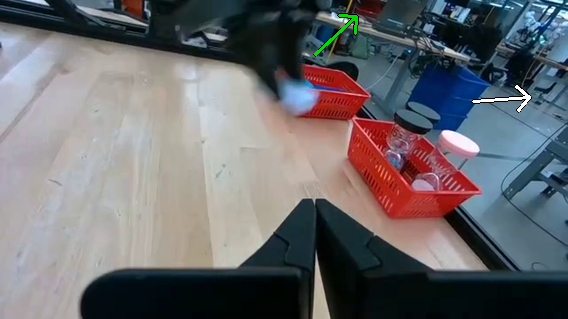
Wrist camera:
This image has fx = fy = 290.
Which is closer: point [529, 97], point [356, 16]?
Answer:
point [356, 16]
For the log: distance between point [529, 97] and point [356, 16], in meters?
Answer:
3.71
